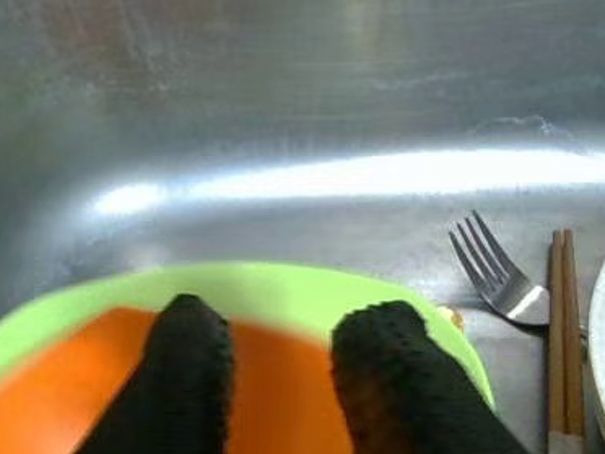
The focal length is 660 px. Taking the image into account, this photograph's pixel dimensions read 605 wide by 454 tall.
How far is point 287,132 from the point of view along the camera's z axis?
0.339 m

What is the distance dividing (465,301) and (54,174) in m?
0.208

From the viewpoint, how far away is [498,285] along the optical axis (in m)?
0.304

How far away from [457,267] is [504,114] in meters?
0.082

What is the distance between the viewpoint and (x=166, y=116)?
1.071 ft

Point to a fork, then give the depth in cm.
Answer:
[493,272], 30.8 cm

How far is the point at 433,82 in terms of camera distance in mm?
325

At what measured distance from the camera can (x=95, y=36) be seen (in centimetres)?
29.6

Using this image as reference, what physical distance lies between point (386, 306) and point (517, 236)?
237mm

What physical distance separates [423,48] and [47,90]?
0.176m

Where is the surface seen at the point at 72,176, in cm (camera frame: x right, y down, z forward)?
(-11.7, -2.6, 32.2)

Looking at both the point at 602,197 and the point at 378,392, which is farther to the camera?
the point at 602,197

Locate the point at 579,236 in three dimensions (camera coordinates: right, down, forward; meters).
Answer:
(0.128, 0.005, 0.314)

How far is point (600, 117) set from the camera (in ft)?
1.078

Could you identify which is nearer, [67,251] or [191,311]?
[191,311]

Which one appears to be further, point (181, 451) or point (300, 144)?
point (300, 144)

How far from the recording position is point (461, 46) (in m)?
0.313

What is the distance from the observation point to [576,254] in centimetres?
30.8
